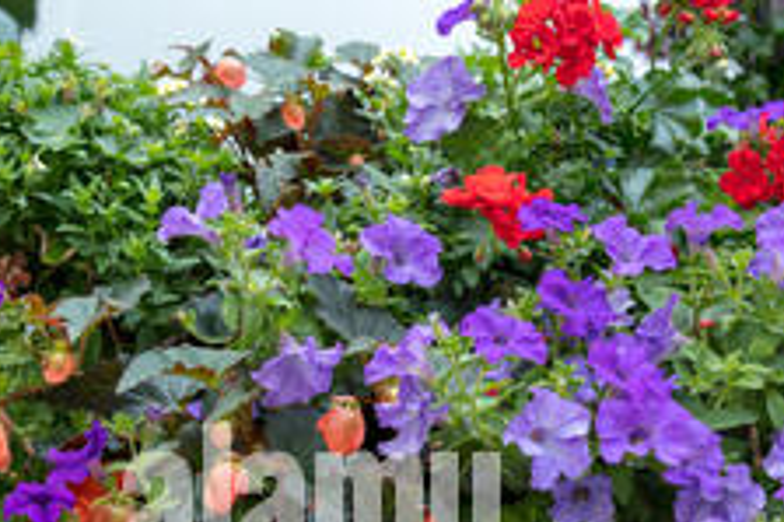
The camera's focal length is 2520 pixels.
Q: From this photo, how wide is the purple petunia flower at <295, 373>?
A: 0.06 m
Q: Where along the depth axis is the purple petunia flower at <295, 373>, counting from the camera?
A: 1.61 m
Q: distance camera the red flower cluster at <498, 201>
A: 1.70 m
